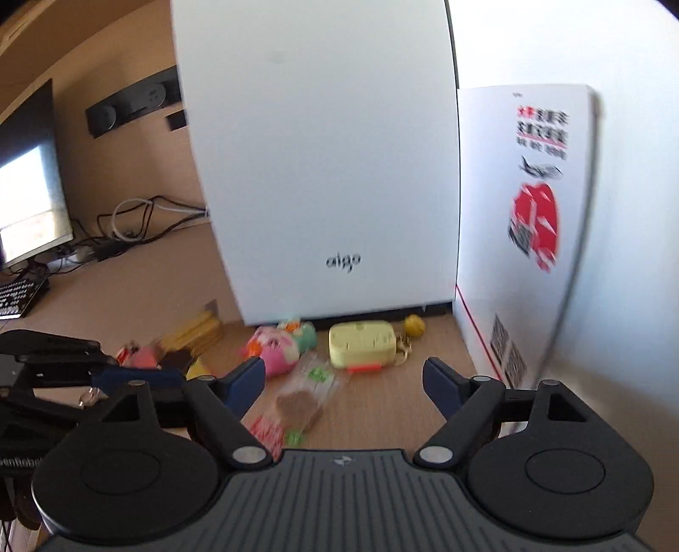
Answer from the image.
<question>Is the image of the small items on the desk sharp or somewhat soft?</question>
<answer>The small items look somewhat soft and blurry.</answer>
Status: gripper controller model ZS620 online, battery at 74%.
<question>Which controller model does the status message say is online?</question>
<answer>The controller model online is ZS620.</answer>
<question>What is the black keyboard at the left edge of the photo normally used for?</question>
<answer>It is normally used for typing text and commands into a computer.</answer>
<question>What distance separates the yellow toy at (361,342) from the camera? Round it.</question>
<answer>Close to 28 centimeters.</answer>
<question>open gripper how much for the yellow toy at (361,342)? Round it.</question>
<answer>6 centimeters</answer>
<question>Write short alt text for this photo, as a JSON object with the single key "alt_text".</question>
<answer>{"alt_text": "Black gripper fingers in front of small colourful items on a tan desk, with large white boxes behind them."}</answer>
<question>Can you measure the wooden desk at (382,408) to the yellow toy at (361,342)? Round it.</question>
<answer>That's roughly 6 centimeters.</answer>
